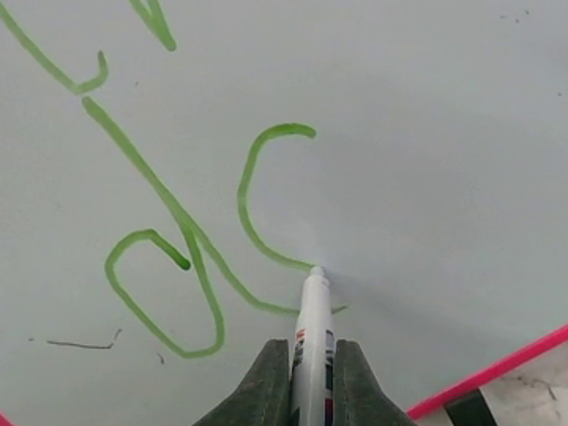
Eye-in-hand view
How much farther the spot at 442,385 is than the spot at 401,115 from the camera: 3.1 centimetres.
Seen from the camera, the marker at 311,313 lies at a depth of 16.0 centimetres.
Measured point to point, the marker at 311,313 and the spot at 138,425 are 8.4 centimetres apart.
The camera is separated from the spot at 175,175 by 17.7 centimetres.
Looking through the camera, the spot at 149,412 is about 20.3 centimetres away.
